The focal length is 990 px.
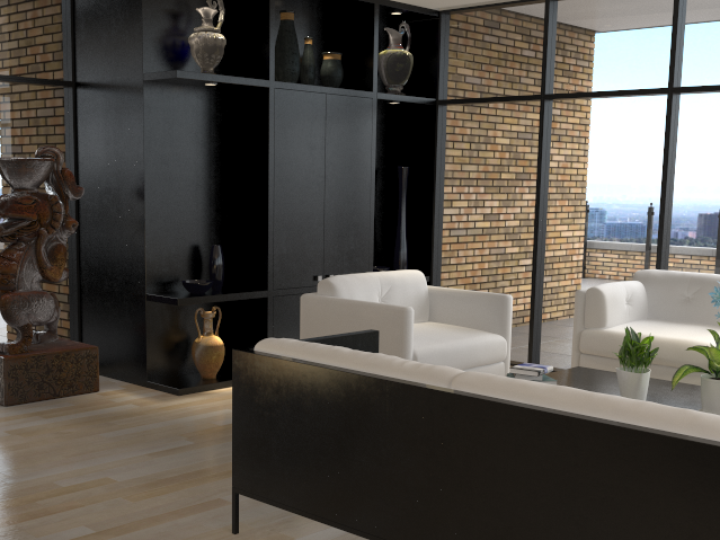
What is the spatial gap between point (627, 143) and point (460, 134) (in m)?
1.45

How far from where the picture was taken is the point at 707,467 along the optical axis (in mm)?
2568

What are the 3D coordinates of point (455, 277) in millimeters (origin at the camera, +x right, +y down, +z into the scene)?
(776, 68, 8119)

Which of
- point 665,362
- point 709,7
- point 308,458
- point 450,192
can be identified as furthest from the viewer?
point 450,192

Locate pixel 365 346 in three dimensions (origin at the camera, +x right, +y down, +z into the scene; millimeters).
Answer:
(24, 336, 4339)

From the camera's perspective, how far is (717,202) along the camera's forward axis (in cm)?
664

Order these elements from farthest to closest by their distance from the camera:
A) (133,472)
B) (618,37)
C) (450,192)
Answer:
(450,192) > (618,37) > (133,472)

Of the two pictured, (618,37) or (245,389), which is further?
(618,37)

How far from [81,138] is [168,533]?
12.6 ft

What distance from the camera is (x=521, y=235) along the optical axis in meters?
7.68

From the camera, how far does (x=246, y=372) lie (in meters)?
3.79

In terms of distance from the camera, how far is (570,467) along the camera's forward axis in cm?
284

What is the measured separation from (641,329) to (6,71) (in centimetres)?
445

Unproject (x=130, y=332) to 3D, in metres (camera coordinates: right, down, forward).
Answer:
(-1.56, 0.42, 6.71)

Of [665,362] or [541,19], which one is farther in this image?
[541,19]

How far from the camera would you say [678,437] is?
262cm

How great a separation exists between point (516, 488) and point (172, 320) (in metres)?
4.17

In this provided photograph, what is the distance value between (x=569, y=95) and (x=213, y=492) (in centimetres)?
423

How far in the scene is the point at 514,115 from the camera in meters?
7.68

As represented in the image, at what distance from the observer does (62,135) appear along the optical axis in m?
7.00

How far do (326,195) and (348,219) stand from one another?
0.30m

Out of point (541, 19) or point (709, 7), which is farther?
point (541, 19)

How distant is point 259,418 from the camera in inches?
148
